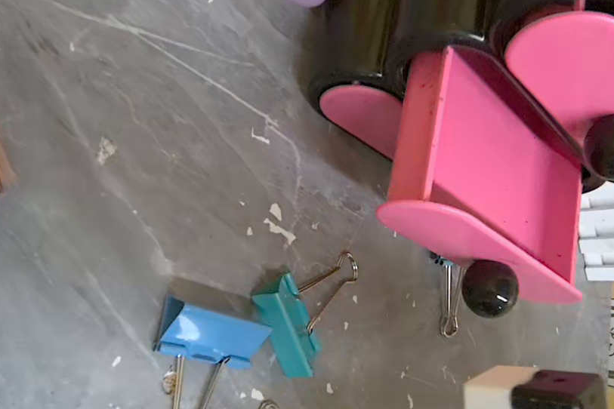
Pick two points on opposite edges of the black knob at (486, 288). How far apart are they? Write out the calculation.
Physical span ≈ 3.0 cm
Endpoints: (461, 288), (519, 288)
Span in the image = 519 − 461 = 58 px
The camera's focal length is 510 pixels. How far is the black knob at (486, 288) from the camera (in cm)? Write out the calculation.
Depth = focal length × physical span / span in the image = 510 × 3.0 / 58 = 26.4 cm
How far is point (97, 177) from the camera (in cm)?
21.9
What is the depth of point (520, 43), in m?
0.211
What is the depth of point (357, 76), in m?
0.265
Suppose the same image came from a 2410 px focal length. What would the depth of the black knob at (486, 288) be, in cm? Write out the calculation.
Depth = focal length × physical span / span in the image = 2410 × 3.0 / 58 = 124.7 cm
